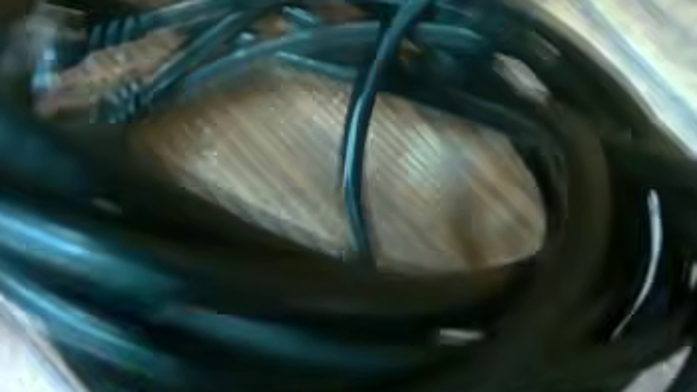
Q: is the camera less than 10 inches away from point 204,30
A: yes
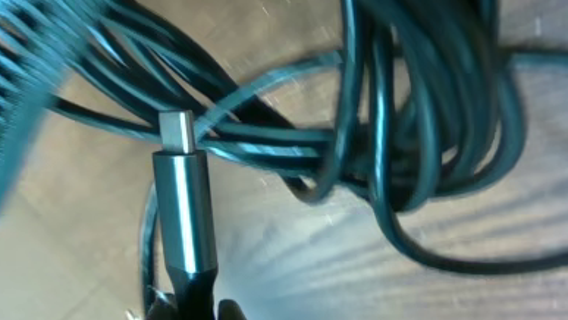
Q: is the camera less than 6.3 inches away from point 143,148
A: no
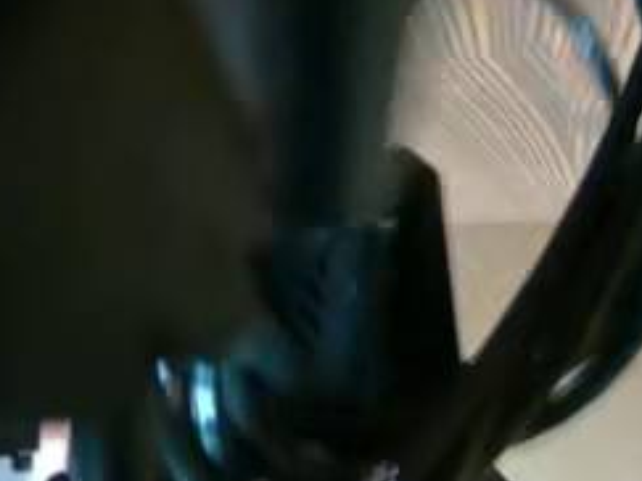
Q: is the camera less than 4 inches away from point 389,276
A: no
